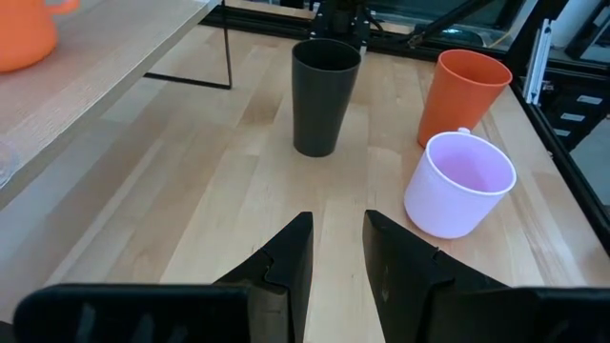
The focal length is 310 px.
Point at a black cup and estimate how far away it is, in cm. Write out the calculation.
Location: (325, 58)
Endpoints: (322, 156), (327, 39)
Size in pixels = √((327 - 322)² + (156 - 39)²) = 117 px
Actual size ≈ 14.4 cm
Distance = focal length × actual size / size in pixels = 310 × 14.4 / 117 = 38.2 cm
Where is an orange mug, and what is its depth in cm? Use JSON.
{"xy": [29, 31], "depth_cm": 22.7}
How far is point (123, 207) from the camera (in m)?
0.33
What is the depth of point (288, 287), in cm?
6.2
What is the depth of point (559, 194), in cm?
41.3
